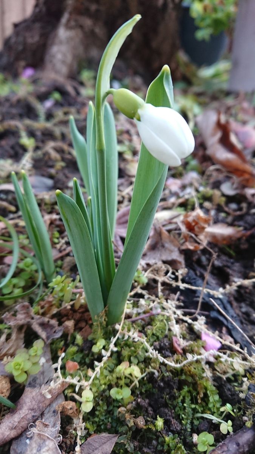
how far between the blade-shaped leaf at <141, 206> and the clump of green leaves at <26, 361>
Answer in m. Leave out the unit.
0.090
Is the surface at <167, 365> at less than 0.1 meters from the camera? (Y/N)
N
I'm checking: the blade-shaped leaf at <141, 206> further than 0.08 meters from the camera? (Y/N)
Y
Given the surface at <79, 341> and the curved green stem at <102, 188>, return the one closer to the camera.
curved green stem at <102, 188>
